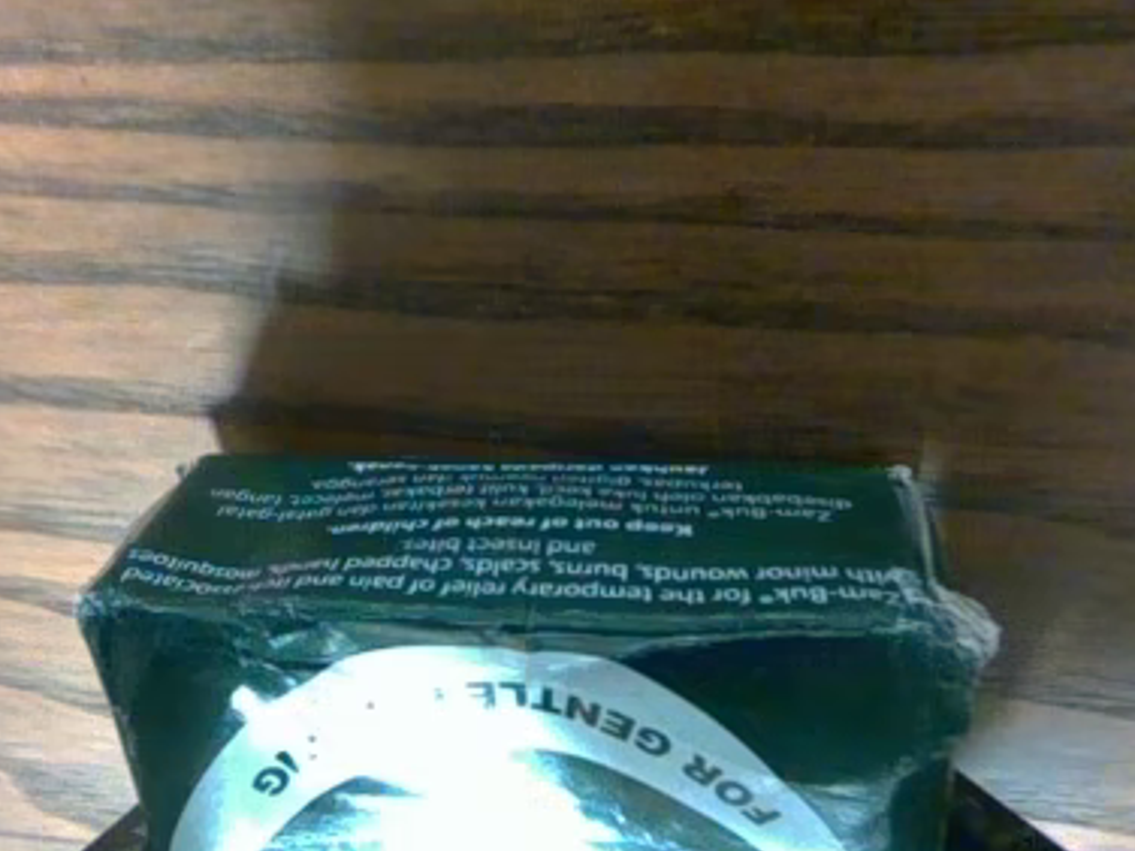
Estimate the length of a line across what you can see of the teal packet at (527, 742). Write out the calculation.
Physical span ≈ 5.7 cm
Edge pixels: (125, 742), (952, 742)
Span in the image = 952 − 125 = 827 px
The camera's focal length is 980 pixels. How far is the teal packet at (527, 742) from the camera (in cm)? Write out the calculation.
Depth = focal length × physical span / span in the image = 980 × 5.7 / 827 = 6.8 cm
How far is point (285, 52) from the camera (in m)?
0.08
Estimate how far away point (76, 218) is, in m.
0.09
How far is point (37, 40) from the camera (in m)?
0.08
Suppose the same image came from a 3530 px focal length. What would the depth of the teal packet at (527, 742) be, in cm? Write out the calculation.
Depth = focal length × physical span / span in the image = 3530 × 5.7 / 827 = 24.3 cm
